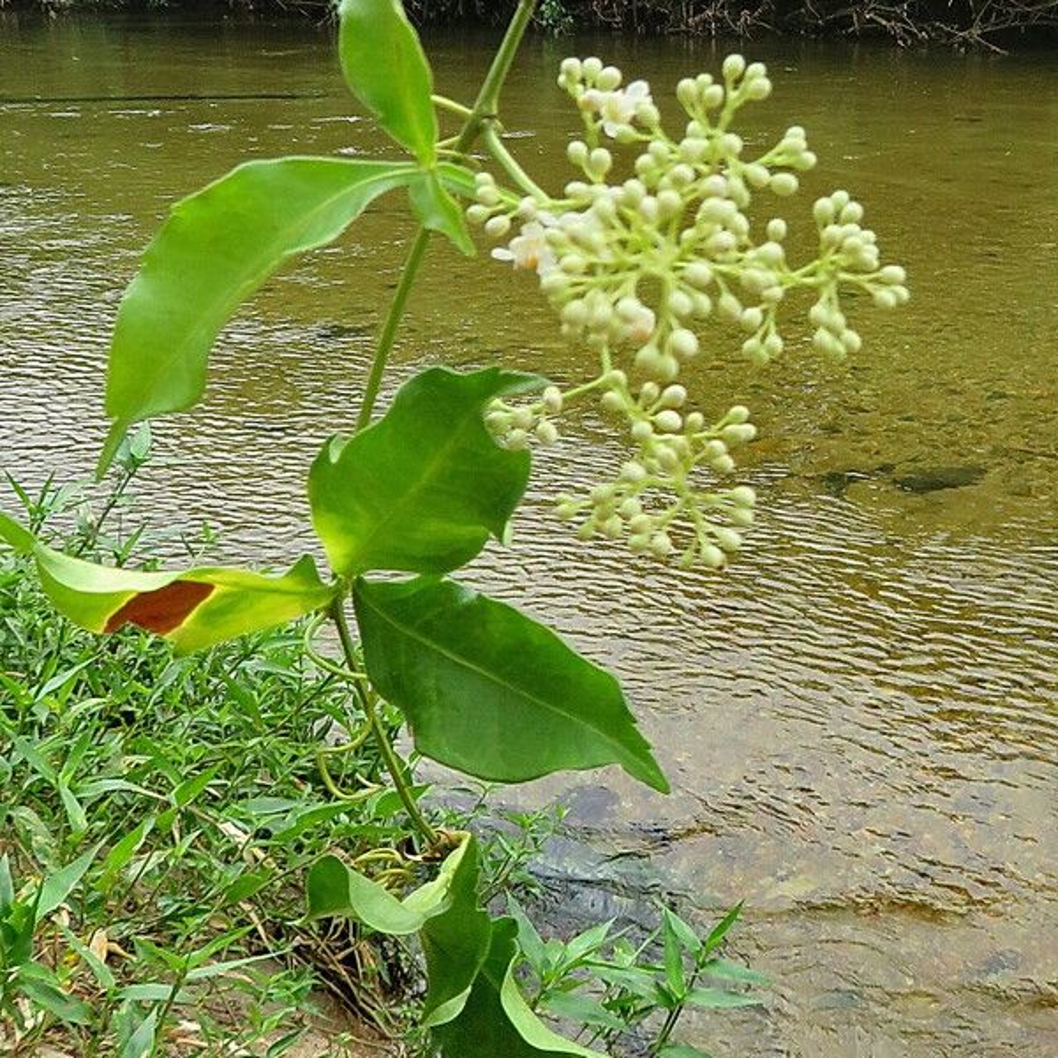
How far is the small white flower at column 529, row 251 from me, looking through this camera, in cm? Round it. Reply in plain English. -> It's about 51 cm away.
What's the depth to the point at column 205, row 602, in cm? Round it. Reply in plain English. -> Depth: 58 cm.
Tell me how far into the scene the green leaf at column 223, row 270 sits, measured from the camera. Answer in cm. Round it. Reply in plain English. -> 56 cm or so.
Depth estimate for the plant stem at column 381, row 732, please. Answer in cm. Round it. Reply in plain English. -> Maybe 61 cm.
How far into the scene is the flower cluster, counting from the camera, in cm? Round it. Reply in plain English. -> The camera is 49 cm from the flower cluster.
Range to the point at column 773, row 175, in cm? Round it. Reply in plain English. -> 52 cm.
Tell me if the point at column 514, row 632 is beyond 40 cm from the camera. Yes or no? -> yes
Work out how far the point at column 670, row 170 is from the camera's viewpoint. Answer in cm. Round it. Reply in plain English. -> 49 cm from the camera.
